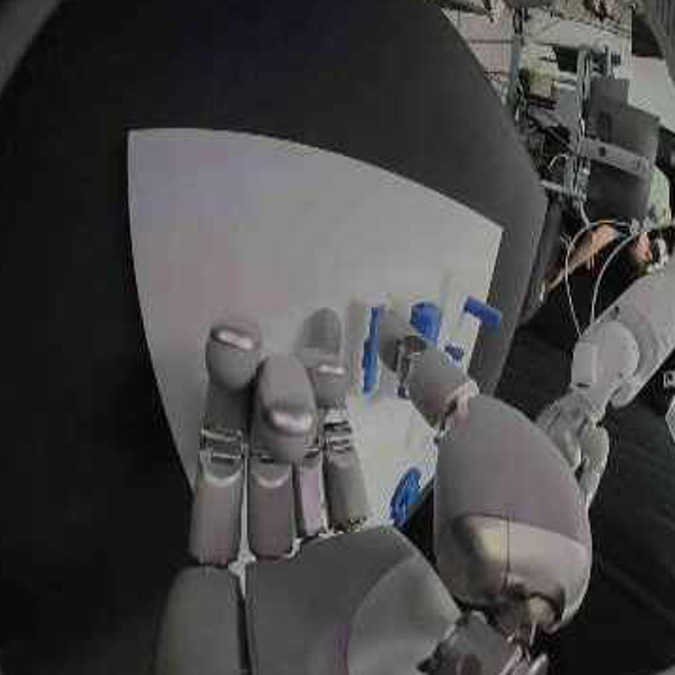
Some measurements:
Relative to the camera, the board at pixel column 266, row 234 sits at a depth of 4.5 in.
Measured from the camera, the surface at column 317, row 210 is 4.9 in away.
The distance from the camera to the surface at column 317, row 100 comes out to 4.1 in.
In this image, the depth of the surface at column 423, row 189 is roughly 6.7 in.
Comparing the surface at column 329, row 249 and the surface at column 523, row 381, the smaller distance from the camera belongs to the surface at column 329, row 249.
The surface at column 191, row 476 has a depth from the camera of 4.7 in.
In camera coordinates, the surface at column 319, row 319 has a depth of 5.8 in.
